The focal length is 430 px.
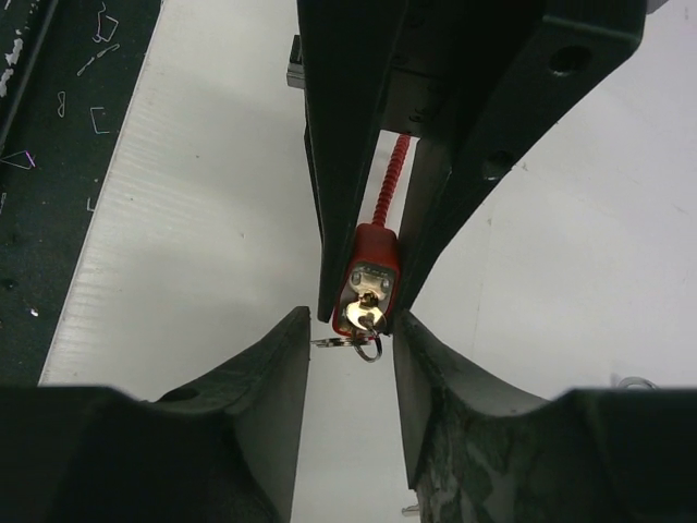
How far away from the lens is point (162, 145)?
0.683ft

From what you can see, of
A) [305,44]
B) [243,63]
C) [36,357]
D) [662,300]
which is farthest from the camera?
[662,300]

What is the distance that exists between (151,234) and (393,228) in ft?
0.456

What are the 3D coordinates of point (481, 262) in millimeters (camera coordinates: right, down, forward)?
(92, -3, 304)

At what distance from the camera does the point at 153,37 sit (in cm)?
20.9

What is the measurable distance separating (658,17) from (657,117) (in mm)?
111

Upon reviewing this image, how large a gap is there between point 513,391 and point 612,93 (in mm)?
433

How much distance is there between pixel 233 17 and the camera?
0.229 meters

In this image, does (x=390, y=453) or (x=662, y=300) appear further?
(x=662, y=300)

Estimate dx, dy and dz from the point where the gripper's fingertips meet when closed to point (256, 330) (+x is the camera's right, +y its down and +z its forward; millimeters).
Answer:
(-50, 15, 75)

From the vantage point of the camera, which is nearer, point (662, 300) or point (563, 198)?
point (563, 198)

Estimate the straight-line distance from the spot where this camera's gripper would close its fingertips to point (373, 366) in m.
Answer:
0.115

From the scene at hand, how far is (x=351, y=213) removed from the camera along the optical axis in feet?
0.416

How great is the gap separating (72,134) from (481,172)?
0.643 feet

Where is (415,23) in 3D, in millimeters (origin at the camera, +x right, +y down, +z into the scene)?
(15, -58, 101)

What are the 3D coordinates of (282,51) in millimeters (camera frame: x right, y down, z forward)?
(-40, -122, 242)

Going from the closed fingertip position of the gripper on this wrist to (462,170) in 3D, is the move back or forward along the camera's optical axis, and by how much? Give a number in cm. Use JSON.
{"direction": "back", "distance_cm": 3.5}

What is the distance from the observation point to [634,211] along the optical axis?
40.5 centimetres

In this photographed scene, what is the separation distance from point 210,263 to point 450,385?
16.4cm

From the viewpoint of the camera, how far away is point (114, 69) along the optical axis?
0.702 feet

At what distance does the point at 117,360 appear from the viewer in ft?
0.633

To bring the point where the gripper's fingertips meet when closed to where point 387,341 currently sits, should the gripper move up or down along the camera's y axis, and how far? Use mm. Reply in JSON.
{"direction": "down", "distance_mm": 28}

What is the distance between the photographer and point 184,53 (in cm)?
21.6

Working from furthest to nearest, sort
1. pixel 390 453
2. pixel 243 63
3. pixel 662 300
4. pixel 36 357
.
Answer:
pixel 662 300 → pixel 390 453 → pixel 243 63 → pixel 36 357

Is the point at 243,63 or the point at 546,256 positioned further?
the point at 546,256

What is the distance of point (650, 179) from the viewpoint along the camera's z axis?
16.64 inches

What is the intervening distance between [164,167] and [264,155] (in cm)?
5.2
